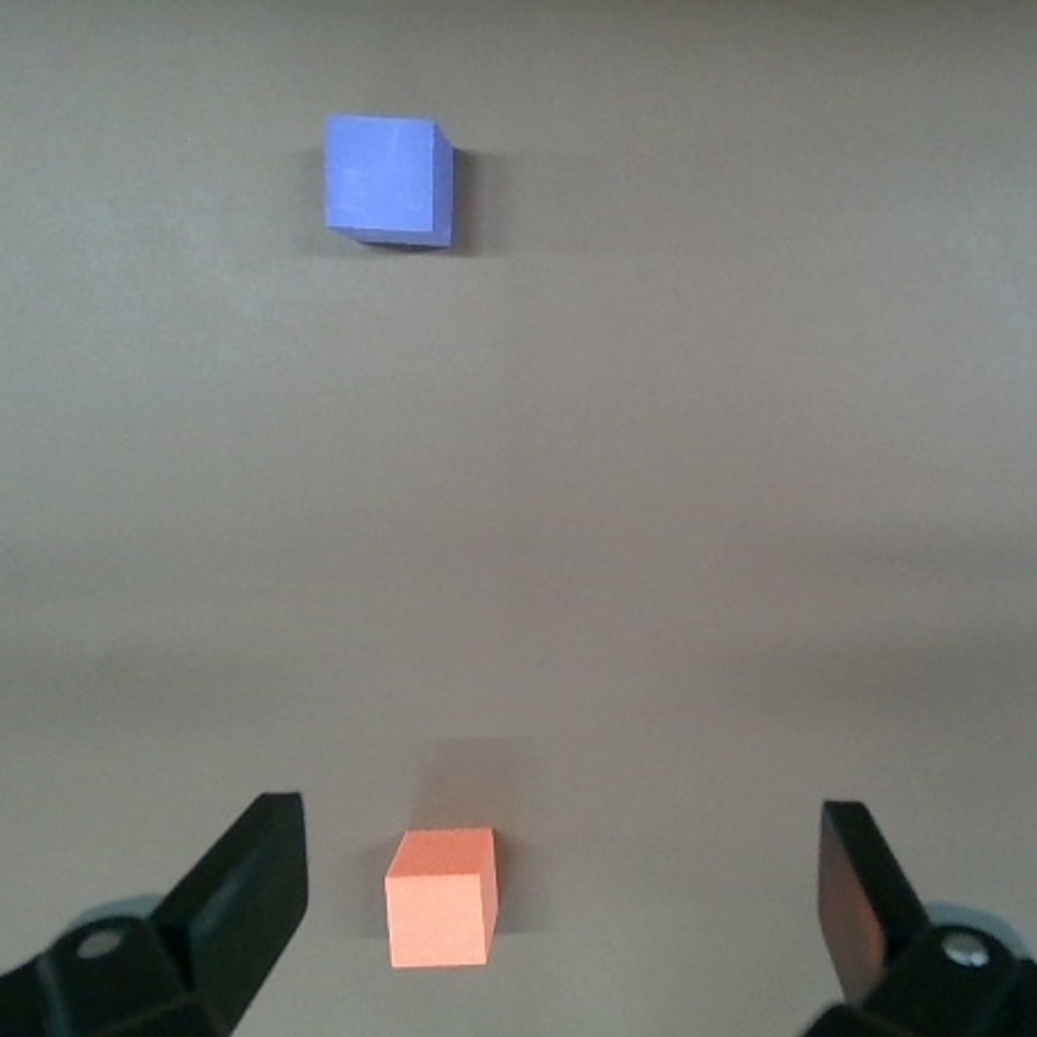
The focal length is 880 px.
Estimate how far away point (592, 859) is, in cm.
61.0
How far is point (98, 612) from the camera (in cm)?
57.2
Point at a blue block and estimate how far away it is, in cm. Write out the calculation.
Location: (388, 164)
Opposite edges: (387, 242), (391, 116)
Span in pixels = √((391 − 387)² + (242 − 116)²) = 126 px
Actual span ≈ 6.7 cm
Distance = focal length × actual span / span in pixels = 880 × 6.7 / 126 = 46.8 cm
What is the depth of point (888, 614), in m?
0.588
